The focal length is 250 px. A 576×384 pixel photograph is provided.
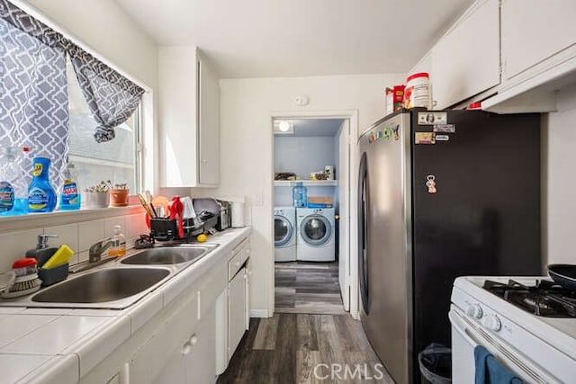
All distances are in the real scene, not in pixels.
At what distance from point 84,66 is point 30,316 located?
1245 millimetres

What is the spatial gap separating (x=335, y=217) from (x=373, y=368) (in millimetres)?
2512

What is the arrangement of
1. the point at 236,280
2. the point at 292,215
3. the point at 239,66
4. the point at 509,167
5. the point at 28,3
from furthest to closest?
the point at 292,215, the point at 239,66, the point at 236,280, the point at 509,167, the point at 28,3

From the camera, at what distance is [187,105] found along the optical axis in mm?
1975

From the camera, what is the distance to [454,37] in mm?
1625

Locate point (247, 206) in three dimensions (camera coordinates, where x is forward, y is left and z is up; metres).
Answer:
(2.49, 0.40, -0.14)

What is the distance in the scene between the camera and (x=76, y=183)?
128 centimetres

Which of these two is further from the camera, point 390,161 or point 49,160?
point 390,161

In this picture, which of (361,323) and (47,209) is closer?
(47,209)

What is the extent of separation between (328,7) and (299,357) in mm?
2386

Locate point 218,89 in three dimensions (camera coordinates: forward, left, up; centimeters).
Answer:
(244, 68, 99)

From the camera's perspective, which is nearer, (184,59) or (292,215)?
(184,59)

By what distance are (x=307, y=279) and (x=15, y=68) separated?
3354 mm

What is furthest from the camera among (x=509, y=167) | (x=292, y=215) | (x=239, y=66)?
(x=292, y=215)

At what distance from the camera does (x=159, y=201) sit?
1.78 m

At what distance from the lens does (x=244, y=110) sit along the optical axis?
2.48 meters

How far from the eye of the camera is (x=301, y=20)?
5.38 feet

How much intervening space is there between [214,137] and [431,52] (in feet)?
6.30

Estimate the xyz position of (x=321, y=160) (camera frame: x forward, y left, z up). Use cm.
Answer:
(488, -65, 61)

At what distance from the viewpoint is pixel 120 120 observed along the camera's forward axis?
1605 millimetres

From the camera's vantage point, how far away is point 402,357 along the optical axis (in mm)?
1410

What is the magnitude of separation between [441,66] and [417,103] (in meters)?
0.54

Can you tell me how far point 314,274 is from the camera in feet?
12.3
